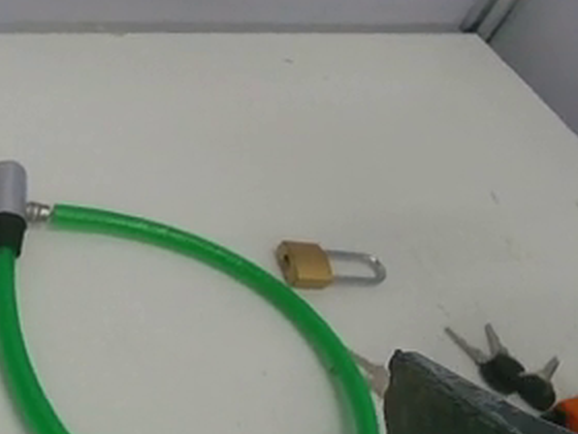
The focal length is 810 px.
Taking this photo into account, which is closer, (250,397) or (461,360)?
(250,397)

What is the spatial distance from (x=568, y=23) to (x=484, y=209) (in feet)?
0.937

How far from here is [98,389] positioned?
0.384 m

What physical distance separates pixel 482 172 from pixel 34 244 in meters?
0.379

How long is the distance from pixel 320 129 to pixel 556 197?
0.206 m

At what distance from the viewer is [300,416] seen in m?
0.426

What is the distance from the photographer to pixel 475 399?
0.391 ft

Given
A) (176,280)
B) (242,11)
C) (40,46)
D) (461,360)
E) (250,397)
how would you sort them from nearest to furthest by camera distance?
(250,397)
(176,280)
(461,360)
(40,46)
(242,11)

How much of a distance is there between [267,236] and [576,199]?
12.16 inches

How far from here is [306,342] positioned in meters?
0.465

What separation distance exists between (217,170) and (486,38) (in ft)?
1.475

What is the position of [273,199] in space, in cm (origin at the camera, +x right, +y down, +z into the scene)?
(-1.2, -1.1, 54.2)

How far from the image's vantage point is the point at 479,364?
0.514 m

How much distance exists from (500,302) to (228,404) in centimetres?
23.3

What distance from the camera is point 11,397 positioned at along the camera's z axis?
1.177ft

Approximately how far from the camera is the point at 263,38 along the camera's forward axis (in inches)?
26.96

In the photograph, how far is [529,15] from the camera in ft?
2.814

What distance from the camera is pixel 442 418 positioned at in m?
0.124

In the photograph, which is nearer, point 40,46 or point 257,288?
point 257,288

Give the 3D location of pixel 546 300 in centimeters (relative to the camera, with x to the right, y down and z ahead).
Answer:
(17.3, 5.8, 58.9)

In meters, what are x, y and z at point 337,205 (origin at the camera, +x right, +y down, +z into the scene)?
(0.031, -0.007, 0.565)

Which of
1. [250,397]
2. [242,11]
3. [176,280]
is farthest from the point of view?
[242,11]

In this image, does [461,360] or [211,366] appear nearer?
[211,366]
